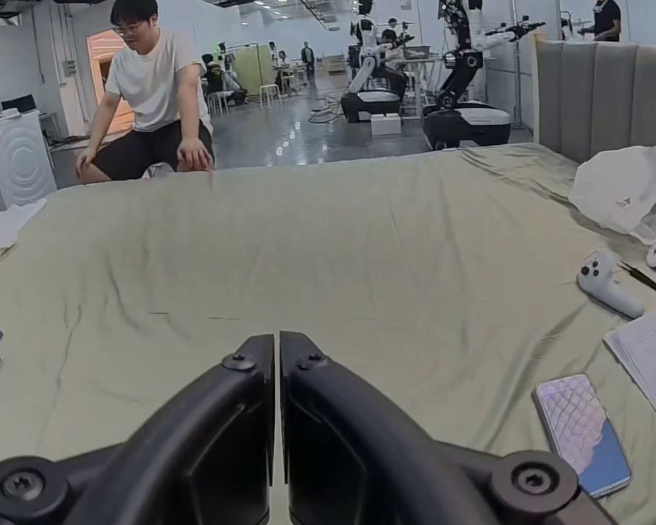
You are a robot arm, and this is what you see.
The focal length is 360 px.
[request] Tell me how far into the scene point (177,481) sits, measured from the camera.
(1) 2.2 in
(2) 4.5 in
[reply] 1
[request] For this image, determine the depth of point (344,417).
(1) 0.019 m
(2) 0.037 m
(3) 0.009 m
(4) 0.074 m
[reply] 4
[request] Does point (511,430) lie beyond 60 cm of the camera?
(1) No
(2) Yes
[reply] 1
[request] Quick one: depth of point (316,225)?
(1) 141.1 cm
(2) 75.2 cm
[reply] 2
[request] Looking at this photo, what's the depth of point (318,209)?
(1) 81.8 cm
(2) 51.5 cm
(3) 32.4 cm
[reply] 1
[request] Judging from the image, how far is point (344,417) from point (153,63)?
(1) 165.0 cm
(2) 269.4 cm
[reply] 1
